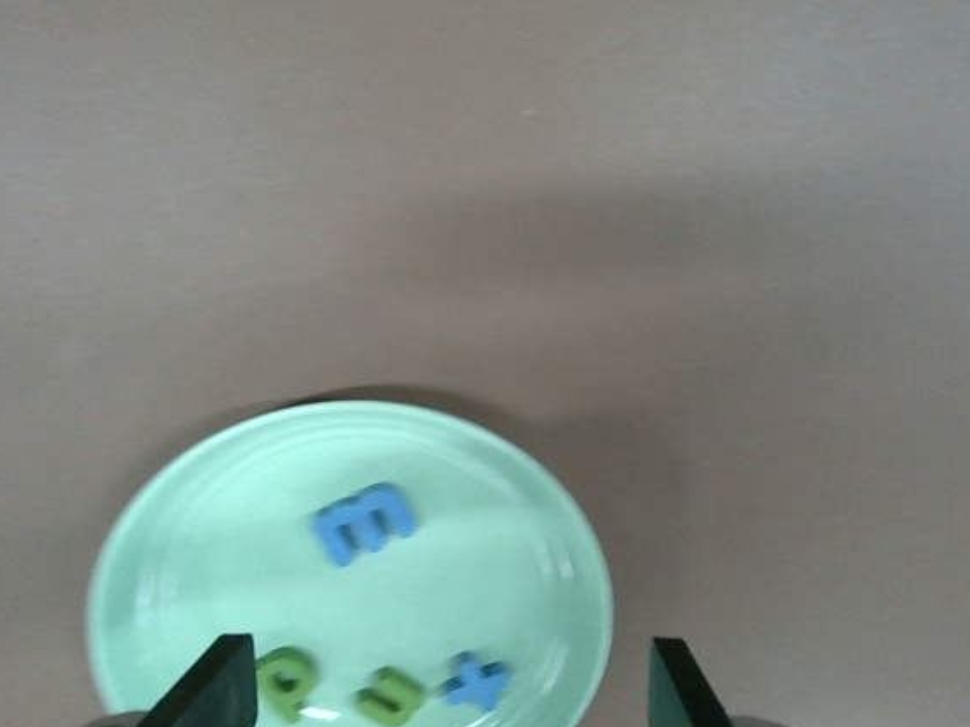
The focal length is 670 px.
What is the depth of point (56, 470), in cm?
25.3
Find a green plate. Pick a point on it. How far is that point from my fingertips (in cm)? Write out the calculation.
Where the fingertips would meet: at (452, 675), depth ~ 16.4 cm
Green plate: at (240, 539), depth ~ 26.8 cm
Ahead = object depth - fingertip depth = 26.8 - 16.4 = 10.4 cm
Right of the fingertips ~ -9.1 cm
Down from the fingertips ~ -1.5 cm
Distance = sqrt(ahead**2 + right**2 + down**2) = sqrt(10.4**2 + (-9.1)**2 + (-1.5)**2) = 13.9 cm
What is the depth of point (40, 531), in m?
0.259
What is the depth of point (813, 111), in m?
0.252
